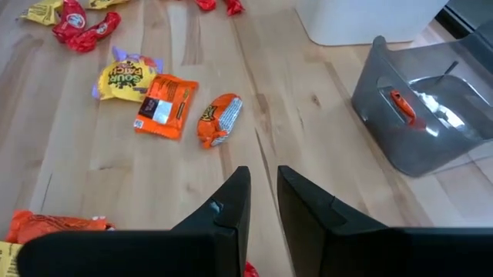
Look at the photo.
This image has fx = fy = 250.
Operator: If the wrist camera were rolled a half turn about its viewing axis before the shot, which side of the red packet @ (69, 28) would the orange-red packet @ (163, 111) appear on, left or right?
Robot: Left
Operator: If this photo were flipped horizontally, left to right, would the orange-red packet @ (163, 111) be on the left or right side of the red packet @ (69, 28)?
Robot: Left
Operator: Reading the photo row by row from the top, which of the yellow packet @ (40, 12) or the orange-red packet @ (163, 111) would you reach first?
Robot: The yellow packet
